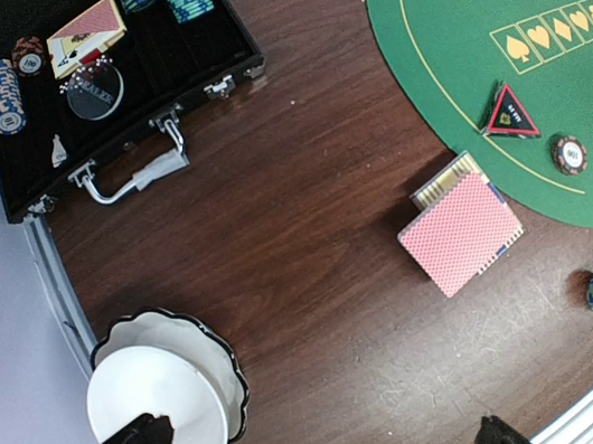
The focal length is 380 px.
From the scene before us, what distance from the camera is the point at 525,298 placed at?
1.007 feet

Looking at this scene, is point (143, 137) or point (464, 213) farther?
point (143, 137)

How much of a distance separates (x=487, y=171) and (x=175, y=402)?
332 mm

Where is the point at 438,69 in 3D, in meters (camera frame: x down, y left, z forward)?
(-0.152, -0.137, 0.333)

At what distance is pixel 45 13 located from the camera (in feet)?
1.05

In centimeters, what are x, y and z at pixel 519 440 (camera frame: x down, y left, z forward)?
(5.2, -5.3, 6.8)

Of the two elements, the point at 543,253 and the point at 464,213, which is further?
the point at 543,253

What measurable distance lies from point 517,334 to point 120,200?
15.76 inches

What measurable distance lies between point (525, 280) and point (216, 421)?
0.978ft

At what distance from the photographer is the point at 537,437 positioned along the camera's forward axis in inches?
11.33

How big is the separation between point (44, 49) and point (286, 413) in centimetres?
46.4

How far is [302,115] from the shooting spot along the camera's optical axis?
0.34m

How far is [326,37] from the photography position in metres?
0.34

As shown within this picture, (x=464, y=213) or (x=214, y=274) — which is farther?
(x=214, y=274)

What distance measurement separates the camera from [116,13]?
32.9 centimetres

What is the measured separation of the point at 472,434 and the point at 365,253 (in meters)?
0.21

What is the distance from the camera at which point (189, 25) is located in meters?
0.33

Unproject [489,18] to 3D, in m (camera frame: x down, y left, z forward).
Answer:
(-0.230, -0.209, 0.339)

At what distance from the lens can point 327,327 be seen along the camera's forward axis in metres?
0.31

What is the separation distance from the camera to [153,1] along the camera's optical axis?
33.5 centimetres

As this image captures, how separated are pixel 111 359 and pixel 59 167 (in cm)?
19.4
